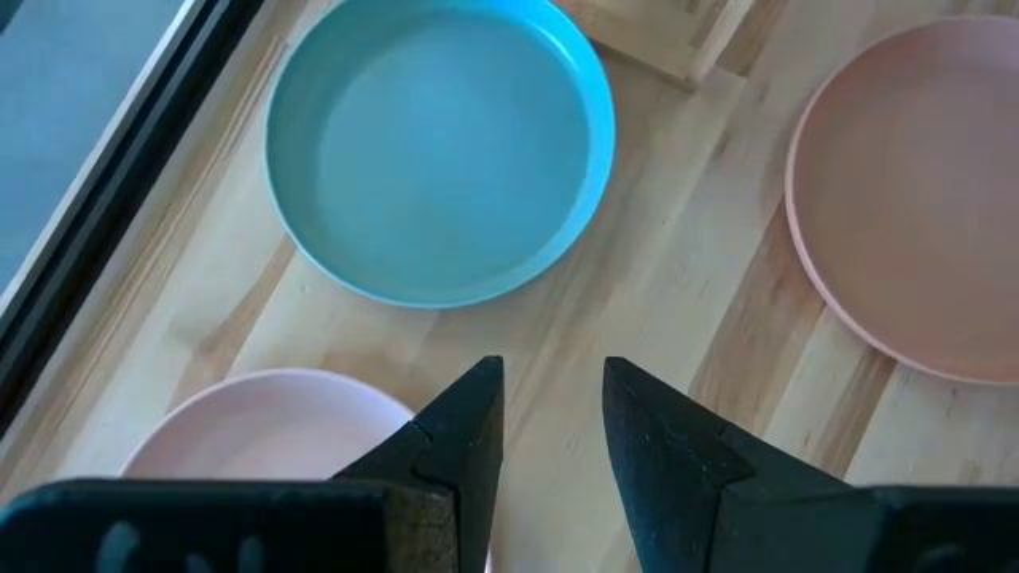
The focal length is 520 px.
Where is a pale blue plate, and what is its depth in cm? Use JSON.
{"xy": [440, 140], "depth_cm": 29.1}
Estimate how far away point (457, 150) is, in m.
0.289
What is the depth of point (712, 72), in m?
0.288
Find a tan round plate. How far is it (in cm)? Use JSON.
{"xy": [903, 156], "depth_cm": 27.6}
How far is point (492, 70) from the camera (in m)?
0.293
